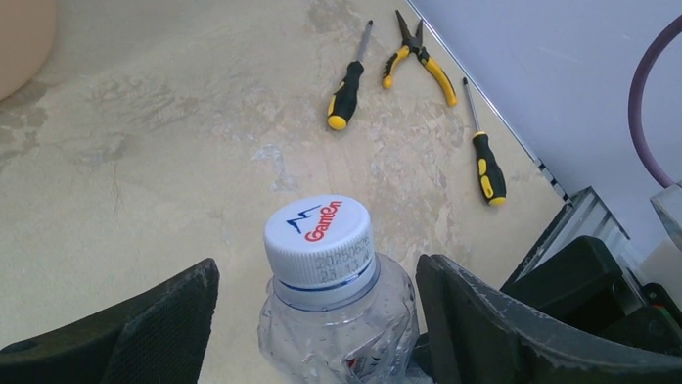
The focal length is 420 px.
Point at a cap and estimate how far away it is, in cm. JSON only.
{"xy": [316, 231], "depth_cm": 12.4}
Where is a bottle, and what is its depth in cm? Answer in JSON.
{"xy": [337, 327], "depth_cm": 13.1}
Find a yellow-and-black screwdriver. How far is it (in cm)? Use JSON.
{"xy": [489, 172], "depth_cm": 53.4}
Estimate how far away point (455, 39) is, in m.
0.68
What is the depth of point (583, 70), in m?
0.56
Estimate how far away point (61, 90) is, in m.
0.37
